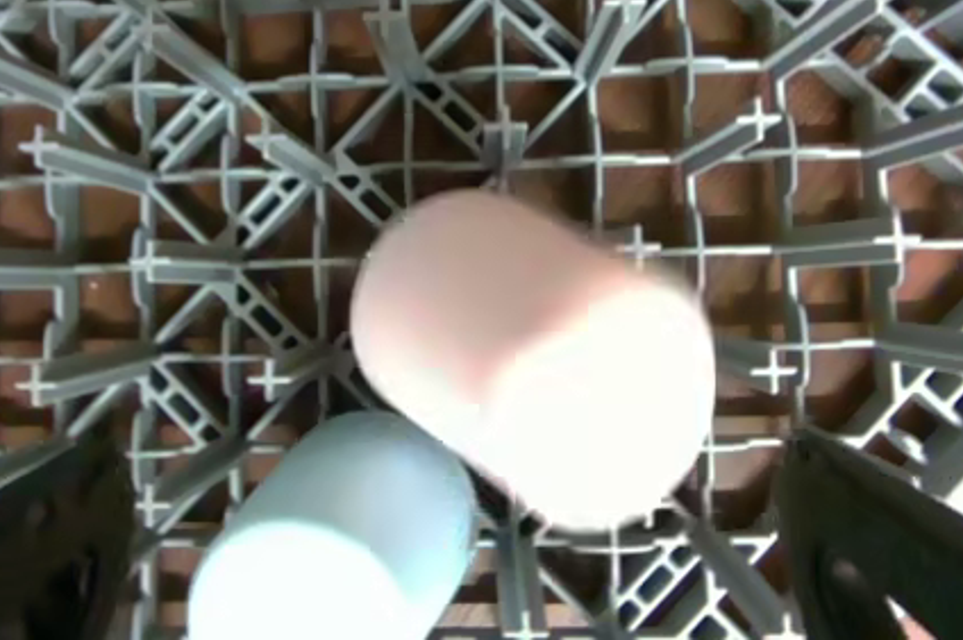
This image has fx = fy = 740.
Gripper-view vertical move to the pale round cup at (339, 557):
down
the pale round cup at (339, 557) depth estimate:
0.181 m
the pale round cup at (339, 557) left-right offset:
left 0.024 m
